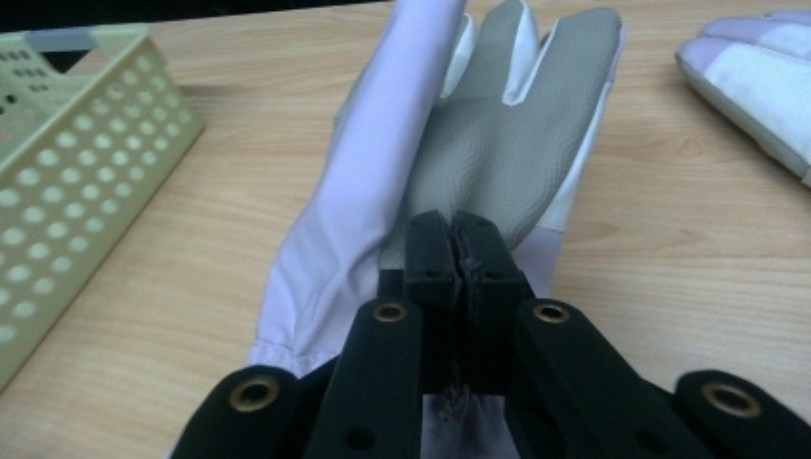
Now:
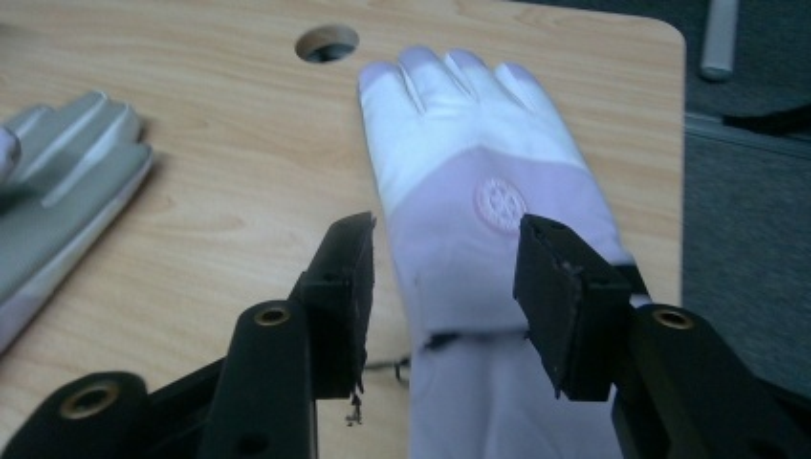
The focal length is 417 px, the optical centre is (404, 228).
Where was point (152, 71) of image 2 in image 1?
hidden
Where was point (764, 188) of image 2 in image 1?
out of view
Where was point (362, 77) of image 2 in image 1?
[690, 58]
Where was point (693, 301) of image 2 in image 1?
out of view
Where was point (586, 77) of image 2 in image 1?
out of view
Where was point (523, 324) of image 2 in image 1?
out of view
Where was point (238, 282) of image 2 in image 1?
[654, 289]
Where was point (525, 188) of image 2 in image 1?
out of view
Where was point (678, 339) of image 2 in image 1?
on the gripper
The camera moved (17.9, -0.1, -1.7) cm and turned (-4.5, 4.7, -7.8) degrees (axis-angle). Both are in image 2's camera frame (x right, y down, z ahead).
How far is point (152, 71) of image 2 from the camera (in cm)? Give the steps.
Same point in image 1: hidden, so can't triangulate
Estimated depth ≈ 31.8 cm
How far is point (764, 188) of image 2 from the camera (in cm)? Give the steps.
Same point in image 1: out of view, so can't triangulate
Estimated depth ≈ 93.2 cm
